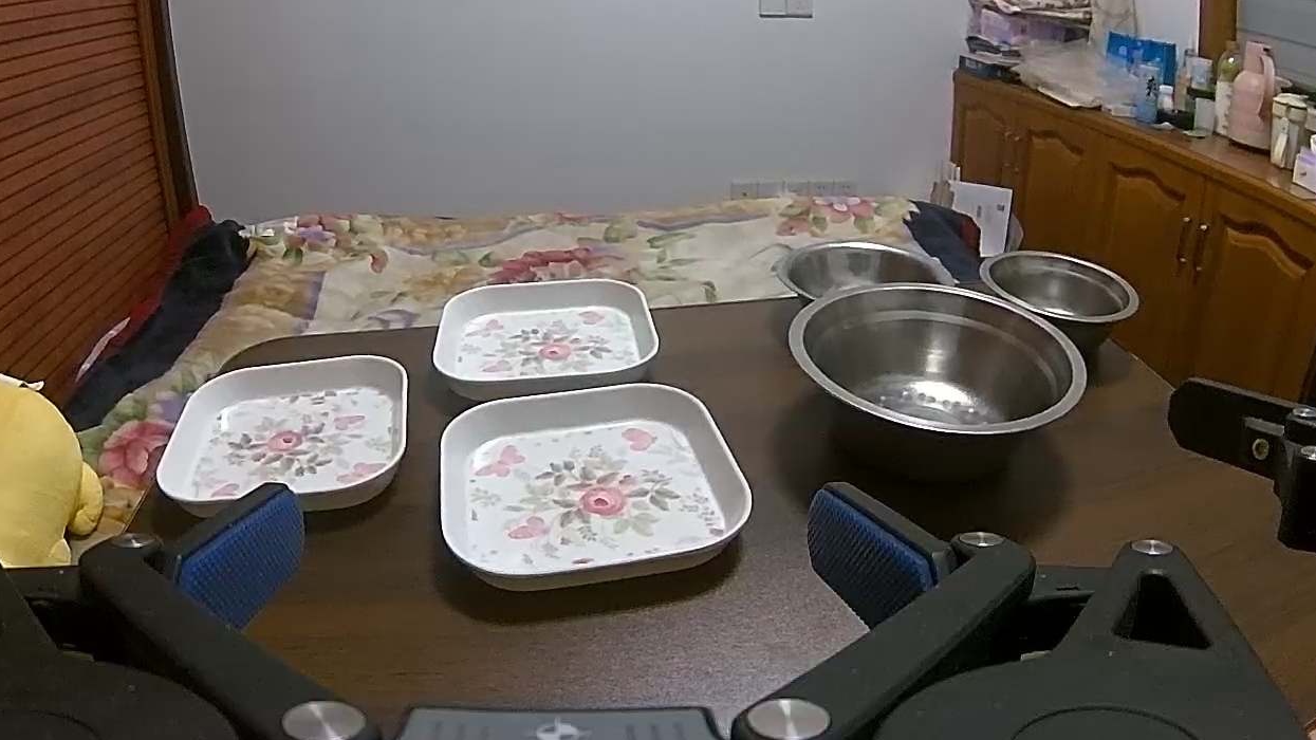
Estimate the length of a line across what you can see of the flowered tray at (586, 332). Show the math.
Physical size ~ 15.9 cm
Opposite edges: (435, 349), (652, 323)
Size in the image = sqrt((652 - 435)**2 + (349 - 323)**2) = 219 px
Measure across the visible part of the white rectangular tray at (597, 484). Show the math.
Physical size ~ 15.9 cm
Opposite edges: (440, 504), (738, 468)
Size in the image = sqrt((738 - 440)**2 + (504 - 468)**2) = 300 px
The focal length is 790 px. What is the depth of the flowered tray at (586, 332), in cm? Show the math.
Distance from the camera = focal length * physical size / size in the image = 790 * 15.9 / 219 = 57.4 cm
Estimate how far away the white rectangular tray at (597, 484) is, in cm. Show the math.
Distance from the camera = focal length * physical size / size in the image = 790 * 15.9 / 300 = 41.9 cm
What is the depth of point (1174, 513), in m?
0.340
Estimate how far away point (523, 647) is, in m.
0.324
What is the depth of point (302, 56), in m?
2.241
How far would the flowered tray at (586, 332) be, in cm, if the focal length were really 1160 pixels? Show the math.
Distance from the camera = focal length * physical size / size in the image = 1160 * 15.9 / 219 = 84.2 cm
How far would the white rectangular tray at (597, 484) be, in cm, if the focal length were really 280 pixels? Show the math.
Distance from the camera = focal length * physical size / size in the image = 280 * 15.9 / 300 = 14.8 cm
